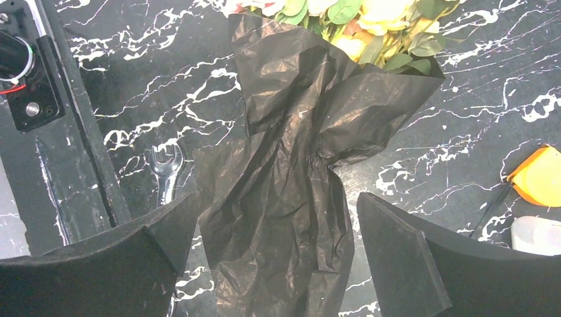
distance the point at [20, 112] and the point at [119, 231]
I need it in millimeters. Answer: 457
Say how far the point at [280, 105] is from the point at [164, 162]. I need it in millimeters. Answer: 179
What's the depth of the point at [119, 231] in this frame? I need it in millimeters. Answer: 92
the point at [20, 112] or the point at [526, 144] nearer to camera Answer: point at [526, 144]
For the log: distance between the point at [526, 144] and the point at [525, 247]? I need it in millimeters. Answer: 121
